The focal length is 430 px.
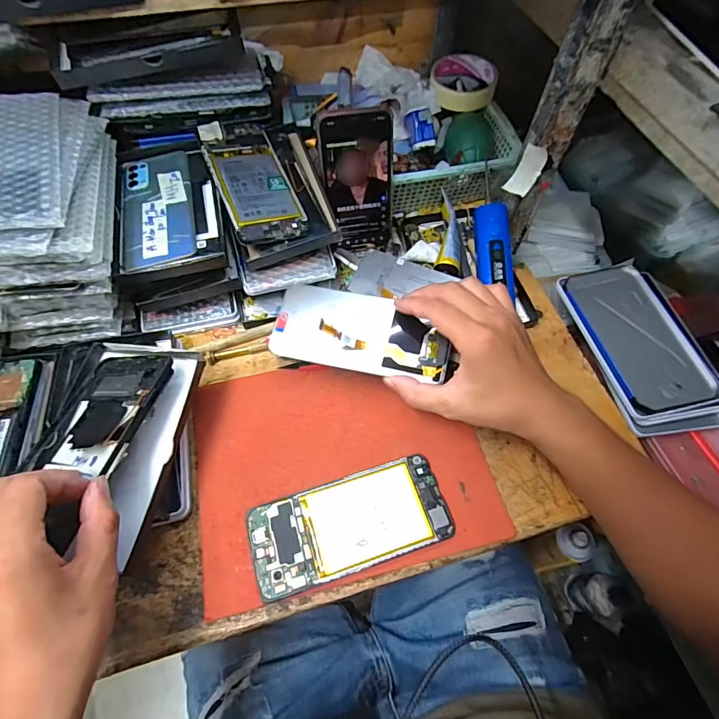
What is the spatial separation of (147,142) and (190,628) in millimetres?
470

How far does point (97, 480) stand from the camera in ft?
0.933

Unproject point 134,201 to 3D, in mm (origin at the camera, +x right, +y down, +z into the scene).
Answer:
(-228, -159, 432)

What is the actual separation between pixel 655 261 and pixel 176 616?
0.774 m

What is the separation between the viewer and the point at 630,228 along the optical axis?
0.688 meters

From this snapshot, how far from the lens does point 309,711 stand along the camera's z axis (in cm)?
41.8

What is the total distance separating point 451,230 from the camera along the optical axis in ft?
1.506

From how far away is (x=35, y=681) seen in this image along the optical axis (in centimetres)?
20.8

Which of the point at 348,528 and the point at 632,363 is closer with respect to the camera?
the point at 348,528

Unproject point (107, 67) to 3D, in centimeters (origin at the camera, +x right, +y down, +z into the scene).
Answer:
(-23.7, -27.3, 40.0)

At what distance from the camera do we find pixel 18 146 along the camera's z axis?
1.149 ft

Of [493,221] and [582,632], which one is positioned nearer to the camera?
[493,221]

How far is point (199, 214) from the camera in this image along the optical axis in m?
0.426

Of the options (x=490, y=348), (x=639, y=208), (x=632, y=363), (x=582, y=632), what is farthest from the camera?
(x=582, y=632)

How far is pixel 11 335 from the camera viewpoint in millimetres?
400

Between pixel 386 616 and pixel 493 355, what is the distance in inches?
14.71

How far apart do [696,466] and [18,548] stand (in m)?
0.554

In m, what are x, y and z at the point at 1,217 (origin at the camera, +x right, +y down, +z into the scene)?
(-0.263, -0.104, 0.313)

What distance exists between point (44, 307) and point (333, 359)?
26.5cm

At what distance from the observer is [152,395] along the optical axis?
342mm

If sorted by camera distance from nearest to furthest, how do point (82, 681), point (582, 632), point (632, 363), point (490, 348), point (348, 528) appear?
point (82, 681) < point (490, 348) < point (348, 528) < point (632, 363) < point (582, 632)

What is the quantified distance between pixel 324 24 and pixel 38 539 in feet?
1.873
